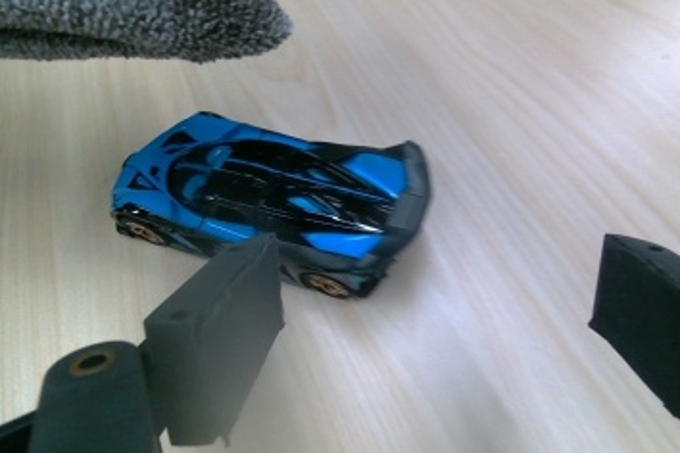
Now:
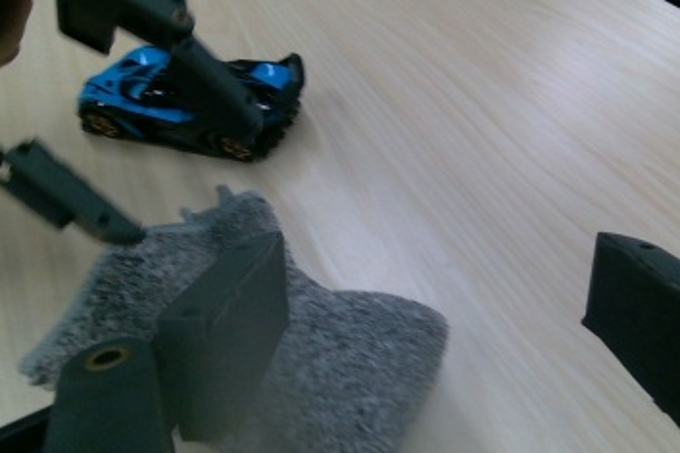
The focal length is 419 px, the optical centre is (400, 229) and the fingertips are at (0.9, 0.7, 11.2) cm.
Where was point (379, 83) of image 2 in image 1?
[515, 174]
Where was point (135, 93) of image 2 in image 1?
[188, 190]
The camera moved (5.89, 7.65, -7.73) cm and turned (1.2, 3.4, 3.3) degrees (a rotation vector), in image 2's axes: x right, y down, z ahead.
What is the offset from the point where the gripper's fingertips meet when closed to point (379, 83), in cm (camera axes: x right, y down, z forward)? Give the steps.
In image 1: (515, 174)
Lens distortion: small
With the camera's turn undone = (515, 174) rotated by (-1.2, -3.4, -3.3) degrees = (485, 178)
Parallax in x = 485 − 379 = 106 px
Pixels from centre = 485 − 400 = 85 px
Depth = (focal length × move right − pixels from centre × move ahead) ÷ parallax = (419 × 5.89 − 85 × (-7.73)) ÷ 106 = (2467.91 − (-657.05)) ÷ 106 = 3124.96 ÷ 106 = 29.5 cm
Right of the camera = (x − centre x) × depth ÷ focal length = (379 − 400) × 29.5 ÷ 419 = -1.5 cm
Down from the camera = (y − centre y) × depth ÷ focal length = (83 − 229) × 29.5 ÷ 419 = -10.3 cm
Offset = (right, down, depth) − fingertips = (-1.5, -10.3, 29.5) − (0.9, 0.7, 11.2) = (-2.4, -11.0, 18.3) cm
Between the fingers? no
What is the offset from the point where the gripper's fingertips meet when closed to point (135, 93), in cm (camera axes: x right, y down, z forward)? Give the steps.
In image 1: (188, 190)
Lens distortion: small
With the camera's turn undone = (188, 190) rotated by (-1.2, -3.4, -3.3) degrees = (154, 211)
Parallax in y = 211 − 93 = 118 px
Pixels from centre = 211 − 229 = -18 px
Depth = (focal length × move down − pixels from centre × move ahead) ÷ parallax = (419 × 7.65 − (-18) × (-7.73)) ÷ 118 = (3205.35 − 139.14) ÷ 118 = 3066.21 ÷ 118 = 26.0 cm
Right of the camera ≈ -16.7 cm
Down from the camera ≈ -8.6 cm
Offset = (right, down, depth) − fingertips = (-16.7, -8.6, 26.0) − (0.9, 0.7, 11.2) = (-17.6, -9.3, 14.8) cm
Between the fingers? no
